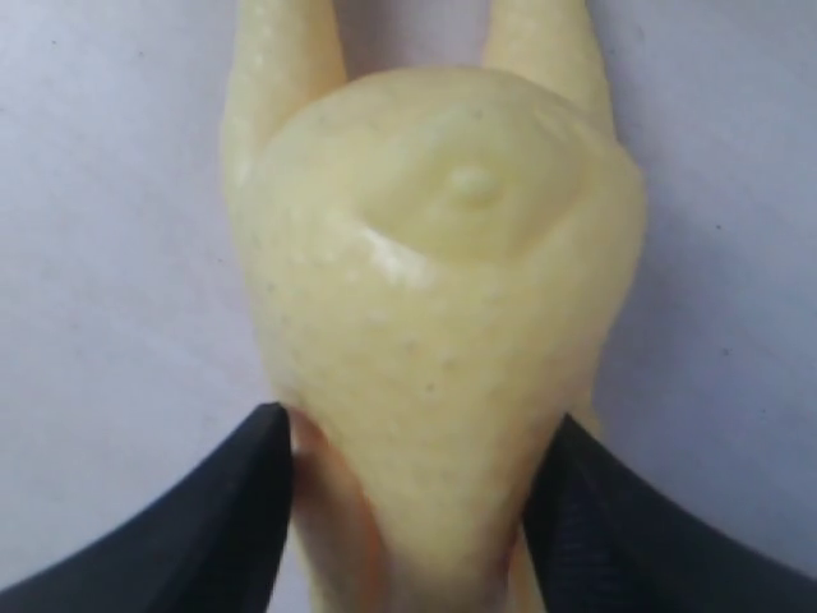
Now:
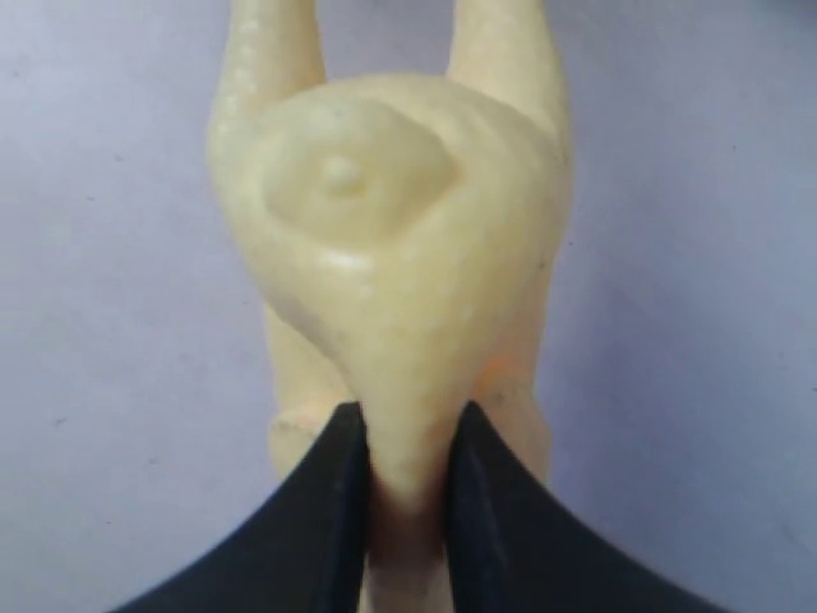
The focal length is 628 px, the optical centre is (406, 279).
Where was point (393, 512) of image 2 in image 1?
moved
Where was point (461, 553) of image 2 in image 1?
on the gripper
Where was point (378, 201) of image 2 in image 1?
moved
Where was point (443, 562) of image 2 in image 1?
moved
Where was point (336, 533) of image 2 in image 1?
on the gripper
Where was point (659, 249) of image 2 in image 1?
out of view
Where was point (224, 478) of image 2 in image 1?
out of view
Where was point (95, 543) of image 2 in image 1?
out of view
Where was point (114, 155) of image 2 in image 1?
out of view
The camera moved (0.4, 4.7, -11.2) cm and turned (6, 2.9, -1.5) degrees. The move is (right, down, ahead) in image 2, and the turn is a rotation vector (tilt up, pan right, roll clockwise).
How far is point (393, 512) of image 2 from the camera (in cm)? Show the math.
Same point in image 1: it moved, so can't triangulate
Depth: about 10.8 cm
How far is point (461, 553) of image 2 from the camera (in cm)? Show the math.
Same point in image 1: it moves with the camera, so can't triangulate
Depth: about 9.2 cm
